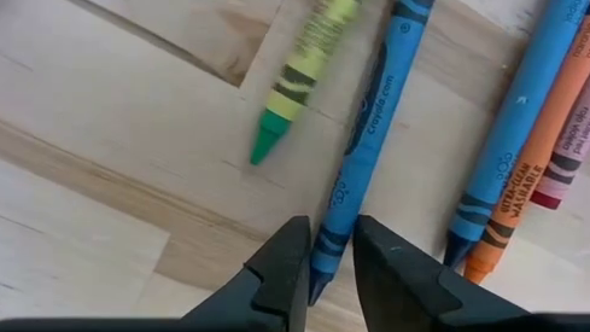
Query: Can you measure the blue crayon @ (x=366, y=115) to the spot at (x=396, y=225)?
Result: Roughly 0.03 metres.
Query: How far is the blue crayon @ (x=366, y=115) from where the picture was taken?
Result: Approximately 0.10 metres.
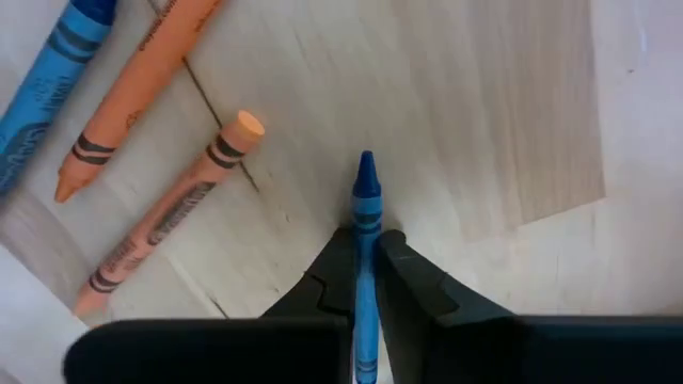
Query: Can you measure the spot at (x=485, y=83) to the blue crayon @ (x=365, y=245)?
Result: Roughly 0.05 metres.
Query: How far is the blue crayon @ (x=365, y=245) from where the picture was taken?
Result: Approximately 0.09 metres.
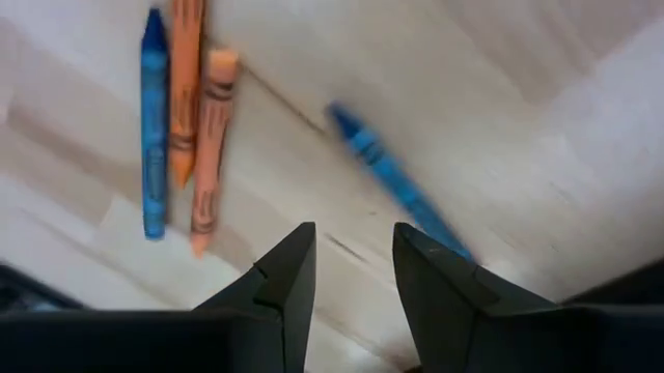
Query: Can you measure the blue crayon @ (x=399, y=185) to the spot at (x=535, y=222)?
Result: Roughly 0.05 metres.
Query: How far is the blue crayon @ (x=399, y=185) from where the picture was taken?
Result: Approximately 0.12 metres.
